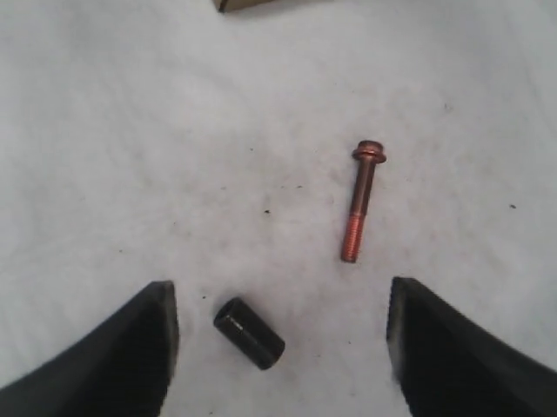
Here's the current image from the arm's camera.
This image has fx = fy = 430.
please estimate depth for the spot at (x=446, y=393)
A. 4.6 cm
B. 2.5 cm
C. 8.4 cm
C. 8.4 cm
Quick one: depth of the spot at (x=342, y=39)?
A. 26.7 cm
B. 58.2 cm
A. 26.7 cm
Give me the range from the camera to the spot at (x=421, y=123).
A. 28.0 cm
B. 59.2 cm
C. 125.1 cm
A. 28.0 cm
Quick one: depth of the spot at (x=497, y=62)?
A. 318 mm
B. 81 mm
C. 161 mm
A. 318 mm
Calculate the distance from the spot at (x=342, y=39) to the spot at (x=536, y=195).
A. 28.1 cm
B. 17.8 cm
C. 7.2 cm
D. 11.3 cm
B. 17.8 cm
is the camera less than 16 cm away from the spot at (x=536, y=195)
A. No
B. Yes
A. No
